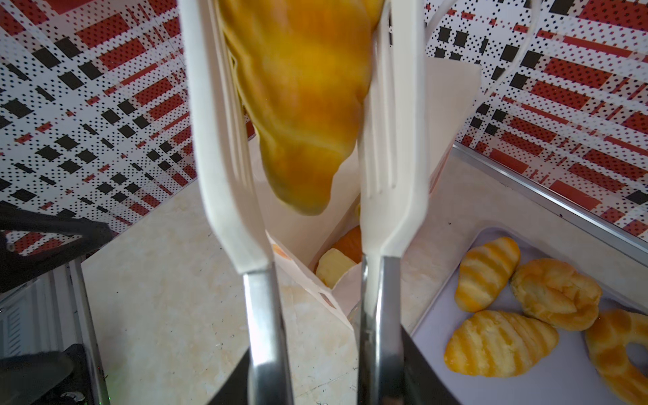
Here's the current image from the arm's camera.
**Question:** Distance from the croissant at x=301, y=105 to the spot at x=421, y=162? A rough figure will do. Don't use digits.
**Answer:** forty-six millimetres

**Question:** Distance from the spot at x=70, y=153 to the spot at x=474, y=116? A rough figure will do. Don't use digits.
**Answer:** seven hundred seventy-seven millimetres

**Question:** Distance from the spot at x=94, y=122 to the spot at x=330, y=370? A rough figure will do. Don't use digits.
**Answer:** five hundred sixty-nine millimetres

**Question:** Distance from the spot at x=105, y=366 to the spot at x=527, y=377? A rough figure will do. Don't use digits.
**Answer:** six hundred nineteen millimetres

**Question:** In this image, is the spot at x=421, y=162 over 50 millimetres away from the camera? Reply YES or NO.
**Answer:** YES

**Question:** Estimate depth: the croissant at x=301, y=105. A rough figure will do. Don't use digits.
**Answer:** eighty-two millimetres

**Question:** Say the depth of the spot at x=94, y=122. A rough figure will do. Don't use digits.
**Answer:** four hundred fifteen millimetres

**Question:** How far is the spot at x=527, y=377 from me, looking through this camera? A rough figure will do. Don't use digits.
**Answer:** two hundred eighty-five millimetres

